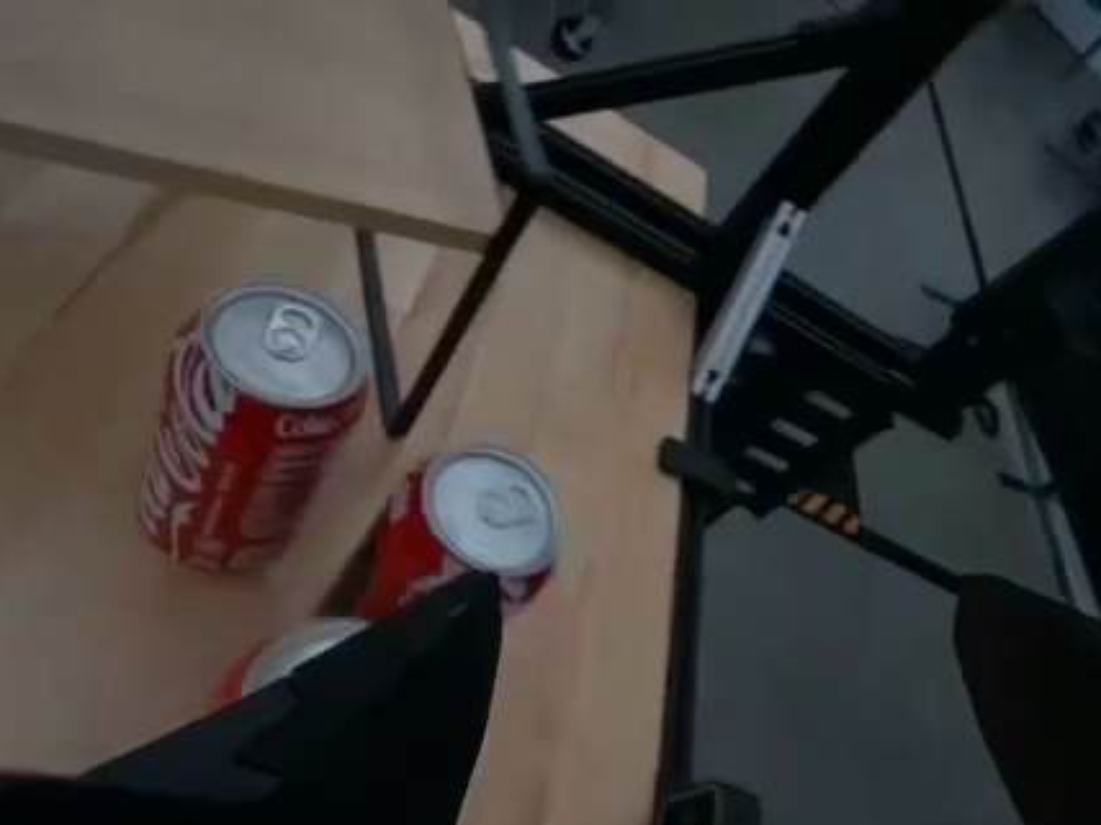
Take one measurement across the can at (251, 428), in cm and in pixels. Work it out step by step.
True size ≈ 5.7 cm
Edge pixels: (163, 407), (333, 449)
Size in the image = √((333 - 163)² + (449 - 407)²) = 175 px
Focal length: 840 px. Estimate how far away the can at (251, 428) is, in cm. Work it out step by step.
Distance = focal length · true size / size in the image = 840 · 5.7 / 175 = 27.4 cm
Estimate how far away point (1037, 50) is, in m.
5.446
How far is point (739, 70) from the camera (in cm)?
52.8
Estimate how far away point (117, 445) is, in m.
0.357
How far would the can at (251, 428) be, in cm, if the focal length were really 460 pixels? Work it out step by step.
Distance = focal length · true size / size in the image = 460 · 5.7 / 175 = 15.0 cm
